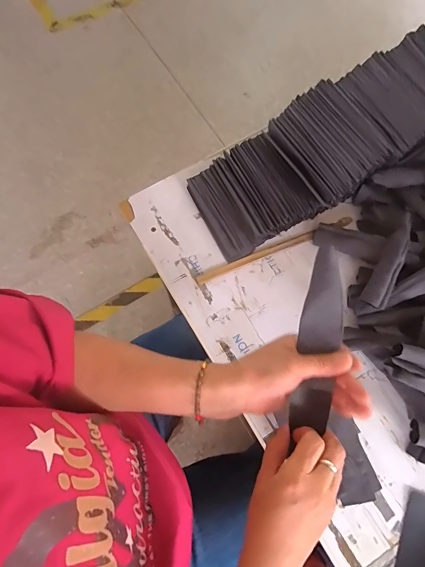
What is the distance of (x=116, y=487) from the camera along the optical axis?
314 millimetres

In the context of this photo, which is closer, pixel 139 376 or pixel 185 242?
pixel 139 376

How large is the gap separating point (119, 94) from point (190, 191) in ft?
4.550

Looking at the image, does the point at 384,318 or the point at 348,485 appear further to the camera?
the point at 384,318

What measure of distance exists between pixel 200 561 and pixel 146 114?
1.708 m

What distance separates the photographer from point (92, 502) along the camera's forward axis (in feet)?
0.891

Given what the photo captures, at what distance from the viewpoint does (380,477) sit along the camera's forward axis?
48.4cm

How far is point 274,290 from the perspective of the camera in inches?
22.01

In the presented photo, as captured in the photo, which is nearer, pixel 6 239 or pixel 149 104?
pixel 6 239

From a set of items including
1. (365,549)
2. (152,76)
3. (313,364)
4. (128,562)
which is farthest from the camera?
(152,76)

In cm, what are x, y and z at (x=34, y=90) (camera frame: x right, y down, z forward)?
(-83.8, -90.8, 168.5)

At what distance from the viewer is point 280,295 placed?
556 millimetres

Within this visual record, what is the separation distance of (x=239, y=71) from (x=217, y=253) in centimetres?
133.5

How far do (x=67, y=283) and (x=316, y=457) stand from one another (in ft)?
4.207

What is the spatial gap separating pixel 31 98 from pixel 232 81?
94.3 cm

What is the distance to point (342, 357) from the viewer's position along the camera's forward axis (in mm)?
363

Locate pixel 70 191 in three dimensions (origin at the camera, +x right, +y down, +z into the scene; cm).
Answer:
(-60.1, -38.9, 151.7)

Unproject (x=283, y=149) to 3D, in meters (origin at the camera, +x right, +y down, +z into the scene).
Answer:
(0.108, -0.205, 0.548)

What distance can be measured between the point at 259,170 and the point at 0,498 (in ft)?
1.671

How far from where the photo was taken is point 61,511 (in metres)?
0.246

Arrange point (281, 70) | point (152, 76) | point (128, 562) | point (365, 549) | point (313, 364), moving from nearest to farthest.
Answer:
point (128, 562) → point (313, 364) → point (365, 549) → point (281, 70) → point (152, 76)

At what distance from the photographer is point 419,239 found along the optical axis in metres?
0.522

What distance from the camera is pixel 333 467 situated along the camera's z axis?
33.5 centimetres
